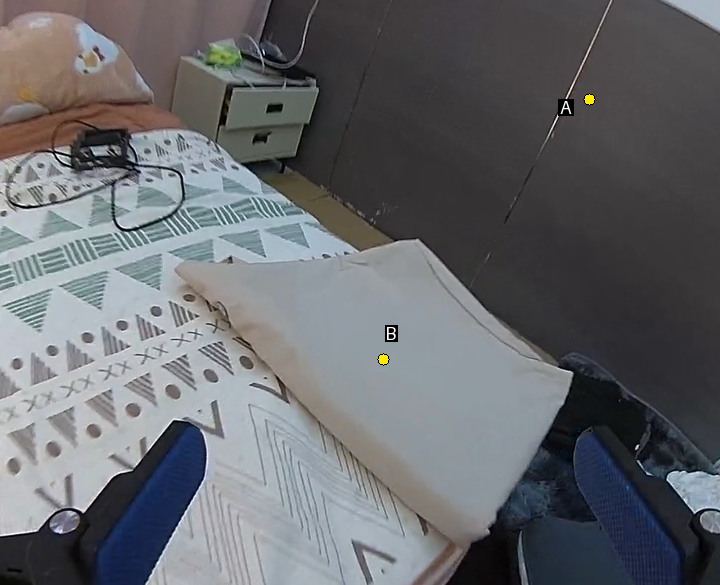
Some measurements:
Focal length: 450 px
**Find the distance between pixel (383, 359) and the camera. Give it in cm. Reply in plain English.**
The range from the camera to pixel (383, 359) is 45.6 centimeters.

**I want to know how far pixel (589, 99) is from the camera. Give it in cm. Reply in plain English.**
From the viewpoint of this photo, pixel (589, 99) is 102.7 centimeters away.

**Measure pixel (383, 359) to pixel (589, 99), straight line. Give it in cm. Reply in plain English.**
The distance from pixel (383, 359) to pixel (589, 99) is 101.5 centimeters.

